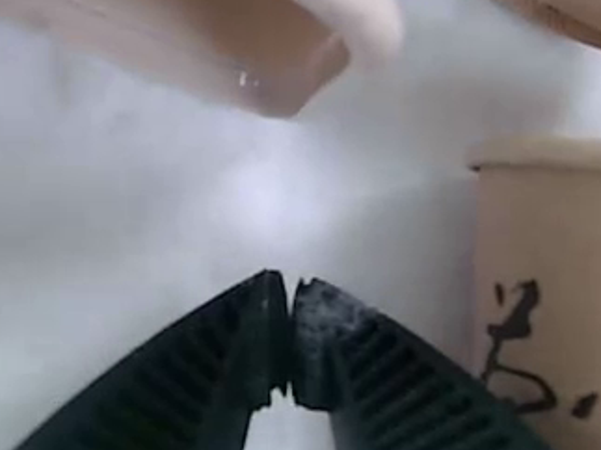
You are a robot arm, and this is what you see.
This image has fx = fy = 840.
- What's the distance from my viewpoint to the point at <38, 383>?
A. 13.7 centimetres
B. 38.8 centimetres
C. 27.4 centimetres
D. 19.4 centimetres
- A
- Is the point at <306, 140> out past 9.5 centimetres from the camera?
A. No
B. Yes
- B
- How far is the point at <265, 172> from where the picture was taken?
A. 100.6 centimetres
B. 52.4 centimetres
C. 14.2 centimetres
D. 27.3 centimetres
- C
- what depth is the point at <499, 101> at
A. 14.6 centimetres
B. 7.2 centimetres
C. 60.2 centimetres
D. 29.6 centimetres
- A
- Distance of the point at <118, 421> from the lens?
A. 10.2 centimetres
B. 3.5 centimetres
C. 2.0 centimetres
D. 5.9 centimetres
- A
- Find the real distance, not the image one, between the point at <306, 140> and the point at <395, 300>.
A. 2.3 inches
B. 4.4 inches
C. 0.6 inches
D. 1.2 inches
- D
